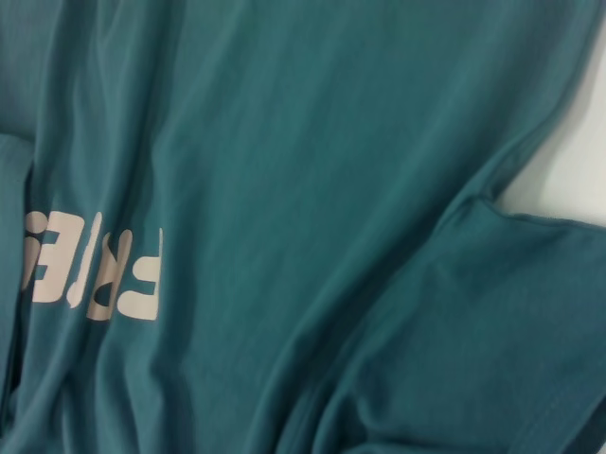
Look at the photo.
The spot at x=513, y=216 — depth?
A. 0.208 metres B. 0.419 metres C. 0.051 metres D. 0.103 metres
A
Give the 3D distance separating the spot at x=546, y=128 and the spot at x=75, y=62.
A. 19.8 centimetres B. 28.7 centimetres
B
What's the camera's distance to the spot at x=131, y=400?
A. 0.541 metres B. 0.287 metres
B
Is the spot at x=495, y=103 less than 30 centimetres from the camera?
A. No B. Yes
B
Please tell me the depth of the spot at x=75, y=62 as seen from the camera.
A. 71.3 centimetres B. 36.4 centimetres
B
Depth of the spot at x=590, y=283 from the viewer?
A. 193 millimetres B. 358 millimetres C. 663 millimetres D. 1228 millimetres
A
